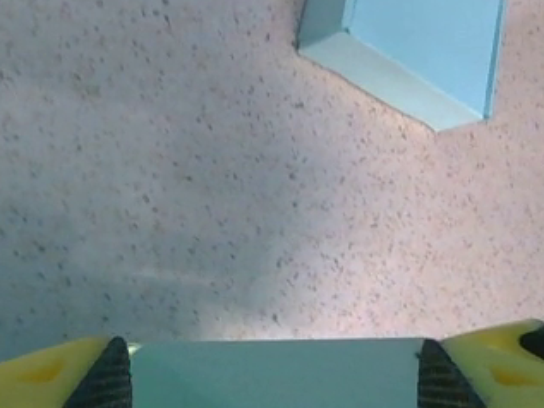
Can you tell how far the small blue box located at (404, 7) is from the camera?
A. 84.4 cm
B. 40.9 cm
B
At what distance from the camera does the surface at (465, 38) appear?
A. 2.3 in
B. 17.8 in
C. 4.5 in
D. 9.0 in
B
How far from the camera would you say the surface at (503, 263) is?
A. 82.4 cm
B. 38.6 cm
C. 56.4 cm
C
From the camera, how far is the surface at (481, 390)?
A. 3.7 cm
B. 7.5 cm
B
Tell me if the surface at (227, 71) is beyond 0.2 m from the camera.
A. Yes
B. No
A
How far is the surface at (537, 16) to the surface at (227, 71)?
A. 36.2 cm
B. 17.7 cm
A
